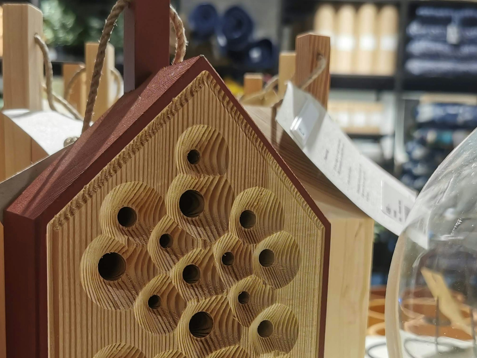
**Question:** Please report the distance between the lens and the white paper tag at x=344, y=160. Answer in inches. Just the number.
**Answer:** 15

